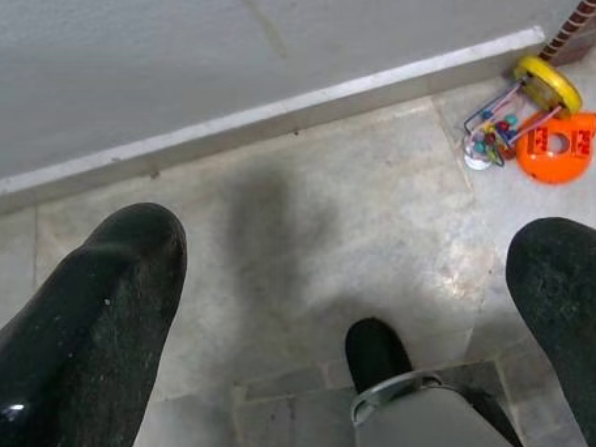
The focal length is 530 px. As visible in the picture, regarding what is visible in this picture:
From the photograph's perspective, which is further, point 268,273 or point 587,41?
point 268,273

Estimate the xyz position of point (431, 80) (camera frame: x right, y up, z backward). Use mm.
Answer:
(157, 167, -605)

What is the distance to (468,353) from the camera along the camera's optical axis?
64.5 centimetres

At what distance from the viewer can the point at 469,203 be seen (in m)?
0.65

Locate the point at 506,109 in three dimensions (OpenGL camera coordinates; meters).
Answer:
(0.261, 0.143, -0.645)

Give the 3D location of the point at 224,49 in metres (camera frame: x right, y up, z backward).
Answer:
(-0.062, 0.145, -0.434)

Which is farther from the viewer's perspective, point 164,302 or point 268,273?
point 268,273

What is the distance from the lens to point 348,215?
0.68 m

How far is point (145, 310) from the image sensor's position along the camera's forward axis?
8.2 cm

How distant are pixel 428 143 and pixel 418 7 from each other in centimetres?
25.0

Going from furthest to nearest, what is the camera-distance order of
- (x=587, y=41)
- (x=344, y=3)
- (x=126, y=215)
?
(x=587, y=41), (x=344, y=3), (x=126, y=215)

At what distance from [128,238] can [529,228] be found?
0.07 meters

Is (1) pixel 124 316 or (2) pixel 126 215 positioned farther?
(2) pixel 126 215

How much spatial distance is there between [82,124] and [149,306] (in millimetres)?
493

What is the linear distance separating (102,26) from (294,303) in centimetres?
42.1

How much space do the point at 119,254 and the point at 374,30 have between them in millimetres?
436

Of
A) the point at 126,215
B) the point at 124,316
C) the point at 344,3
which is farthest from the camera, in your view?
the point at 344,3

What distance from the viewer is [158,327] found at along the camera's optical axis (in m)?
0.09

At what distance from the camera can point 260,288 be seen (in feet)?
2.25

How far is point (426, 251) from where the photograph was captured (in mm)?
660

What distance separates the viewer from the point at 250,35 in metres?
0.42

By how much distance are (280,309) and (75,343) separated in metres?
0.63

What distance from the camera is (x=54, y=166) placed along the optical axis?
24.90 inches
